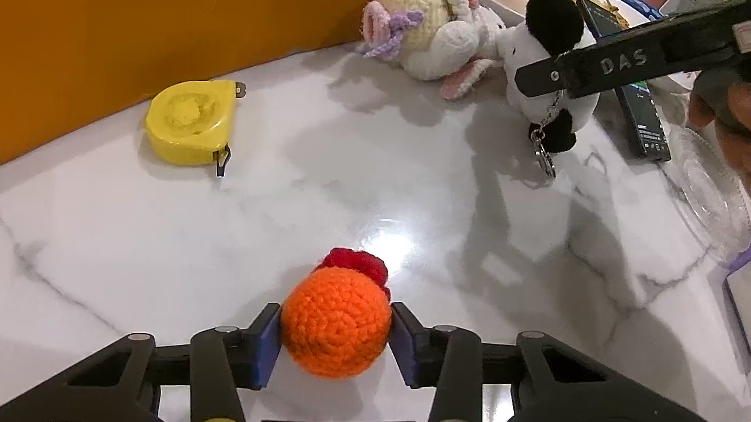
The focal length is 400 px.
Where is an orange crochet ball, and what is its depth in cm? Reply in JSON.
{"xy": [336, 333], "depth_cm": 12.6}
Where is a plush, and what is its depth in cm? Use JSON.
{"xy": [553, 36], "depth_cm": 19.2}
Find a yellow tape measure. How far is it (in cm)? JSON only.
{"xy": [191, 122], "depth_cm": 19.9}
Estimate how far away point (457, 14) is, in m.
0.222
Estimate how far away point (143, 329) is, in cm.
16.1
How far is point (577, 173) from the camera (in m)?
0.252
